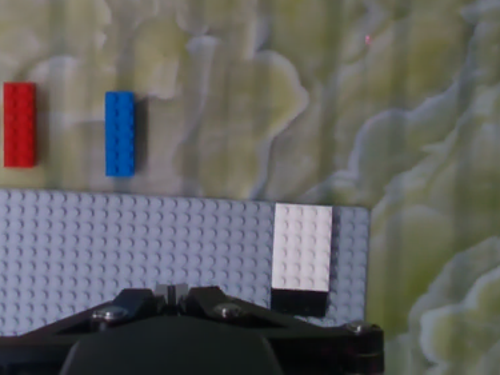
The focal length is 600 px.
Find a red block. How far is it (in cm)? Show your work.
Location: (19, 92)
Opposite edges: (20, 83), (20, 167)
Size in the image = 167 - 83 = 84 px
Physical size ≈ 4.7 cm
Distance = focal length × physical size / size in the image = 600 × 4.7 / 84 = 33.6 cm
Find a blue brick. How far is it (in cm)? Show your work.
Location: (119, 99)
Opposite edges: (120, 92), (120, 175)
Size in the image = 175 - 92 = 83 px
Physical size ≈ 4.6 cm
Distance = focal length × physical size / size in the image = 600 × 4.6 / 83 = 33.3 cm
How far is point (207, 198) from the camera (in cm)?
34.9
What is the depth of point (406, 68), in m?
0.350
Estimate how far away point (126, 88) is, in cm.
34.6
